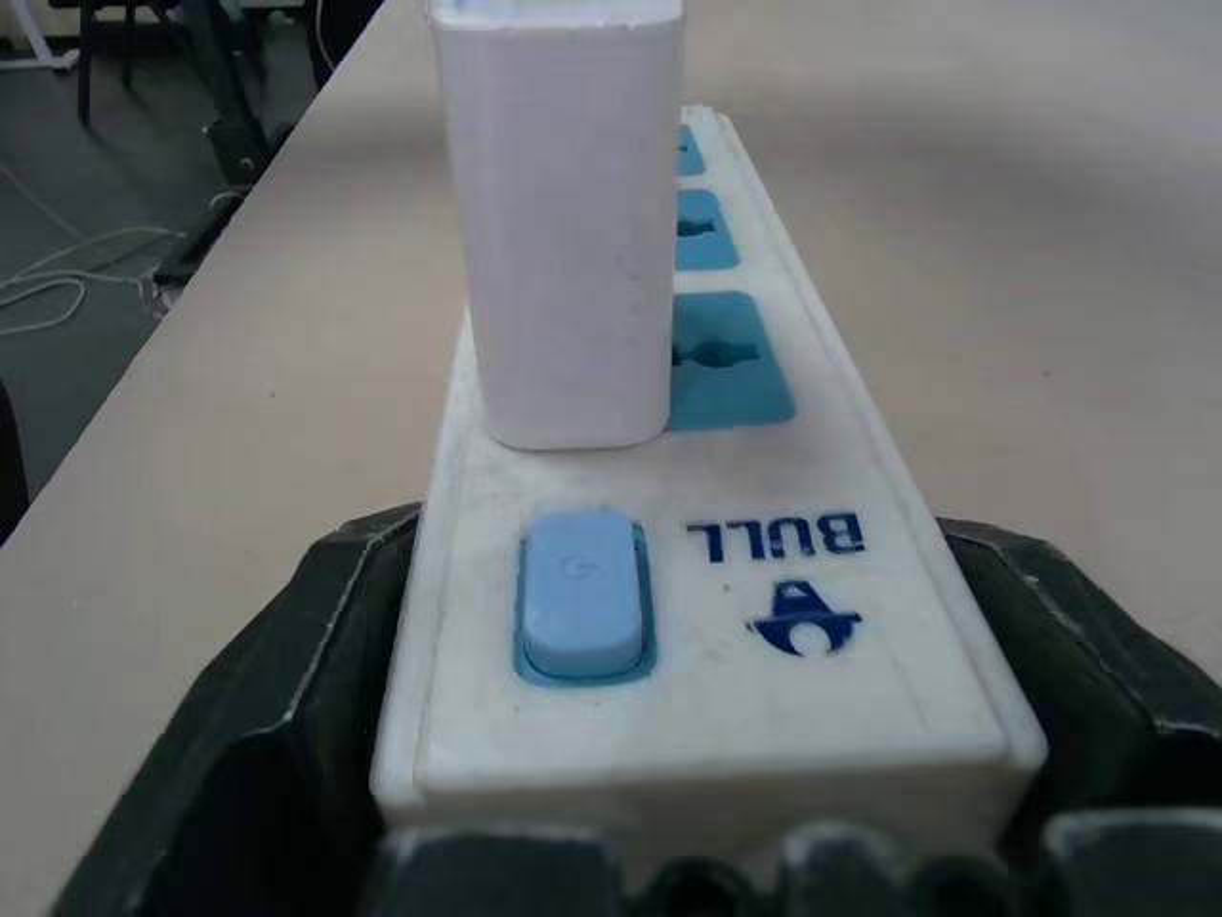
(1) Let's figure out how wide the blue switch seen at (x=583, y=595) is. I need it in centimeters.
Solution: 1.1 centimeters.
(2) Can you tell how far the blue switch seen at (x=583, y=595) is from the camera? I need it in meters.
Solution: 0.068 meters.
